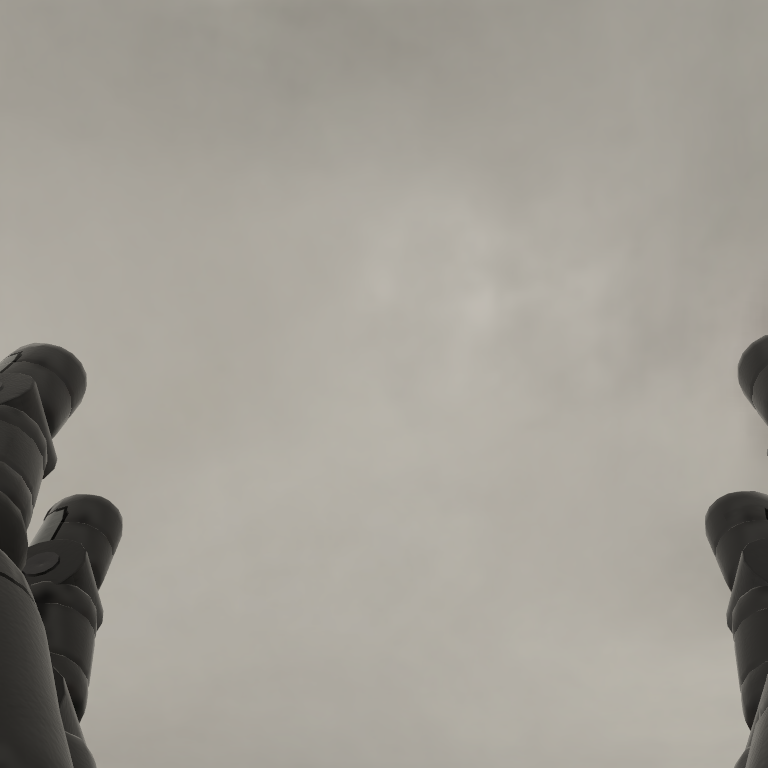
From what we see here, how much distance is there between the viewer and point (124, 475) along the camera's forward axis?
47.1 centimetres

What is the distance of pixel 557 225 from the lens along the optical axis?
38.5 cm

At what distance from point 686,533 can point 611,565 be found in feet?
0.199

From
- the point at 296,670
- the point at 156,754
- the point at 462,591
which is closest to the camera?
the point at 462,591

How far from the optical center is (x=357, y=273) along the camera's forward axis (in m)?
0.401

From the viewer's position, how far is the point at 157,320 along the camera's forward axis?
1.375 feet

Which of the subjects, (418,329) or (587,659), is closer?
(418,329)

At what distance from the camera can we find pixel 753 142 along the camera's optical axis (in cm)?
36.2

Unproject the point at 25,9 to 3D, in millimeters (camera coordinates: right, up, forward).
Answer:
(-198, 207, 347)

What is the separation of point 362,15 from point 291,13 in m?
0.039

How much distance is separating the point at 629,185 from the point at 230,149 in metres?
0.239

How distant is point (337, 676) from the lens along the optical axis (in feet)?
1.800

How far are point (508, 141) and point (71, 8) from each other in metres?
0.255

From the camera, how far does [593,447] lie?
44.7 cm

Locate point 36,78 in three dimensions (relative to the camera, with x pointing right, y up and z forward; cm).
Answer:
(-20.0, 17.6, 36.1)

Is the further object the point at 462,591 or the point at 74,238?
the point at 462,591

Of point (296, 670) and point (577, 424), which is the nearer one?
point (577, 424)

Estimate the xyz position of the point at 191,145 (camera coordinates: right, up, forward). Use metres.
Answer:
(-0.115, 0.142, 0.373)

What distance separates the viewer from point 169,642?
0.539 m

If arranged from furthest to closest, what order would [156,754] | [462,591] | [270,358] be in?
[156,754] > [462,591] > [270,358]

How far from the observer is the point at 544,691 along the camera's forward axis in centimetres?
54.7

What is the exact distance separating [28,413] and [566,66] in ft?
1.129

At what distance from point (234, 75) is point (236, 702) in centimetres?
51.1
